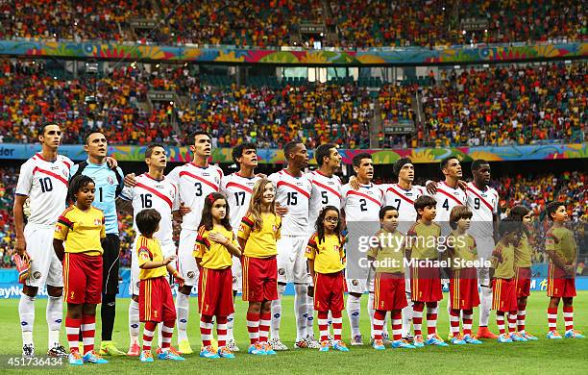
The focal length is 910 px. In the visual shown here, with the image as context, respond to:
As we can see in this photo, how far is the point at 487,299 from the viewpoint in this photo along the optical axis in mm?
13844

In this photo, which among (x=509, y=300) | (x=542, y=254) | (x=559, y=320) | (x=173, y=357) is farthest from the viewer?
(x=542, y=254)

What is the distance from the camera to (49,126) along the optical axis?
11141 mm

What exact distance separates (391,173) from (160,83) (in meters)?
12.8

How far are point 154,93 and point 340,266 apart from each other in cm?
3575

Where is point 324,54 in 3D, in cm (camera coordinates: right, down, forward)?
(158, -696, 4744)

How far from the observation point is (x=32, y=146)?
1585 inches

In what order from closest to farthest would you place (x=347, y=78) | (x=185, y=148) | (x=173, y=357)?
(x=173, y=357) → (x=185, y=148) → (x=347, y=78)

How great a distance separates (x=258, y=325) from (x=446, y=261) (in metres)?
3.14

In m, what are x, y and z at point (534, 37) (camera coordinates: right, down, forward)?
(12.69, -7.93, 47.78)

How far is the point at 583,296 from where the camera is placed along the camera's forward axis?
2584 cm

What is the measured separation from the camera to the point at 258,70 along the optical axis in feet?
162

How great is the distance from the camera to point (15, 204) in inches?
424

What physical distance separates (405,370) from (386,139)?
3646cm

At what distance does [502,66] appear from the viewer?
160 ft

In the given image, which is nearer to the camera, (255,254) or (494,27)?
(255,254)

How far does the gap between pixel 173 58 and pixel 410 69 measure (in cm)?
1322

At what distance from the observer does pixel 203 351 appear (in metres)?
11.2

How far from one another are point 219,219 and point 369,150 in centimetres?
3298

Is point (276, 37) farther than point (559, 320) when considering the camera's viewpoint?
Yes

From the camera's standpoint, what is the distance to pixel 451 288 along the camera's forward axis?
13086mm

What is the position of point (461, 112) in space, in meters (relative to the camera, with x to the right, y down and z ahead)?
(8.64, -3.84, 46.72)

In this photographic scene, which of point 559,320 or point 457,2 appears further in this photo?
point 457,2
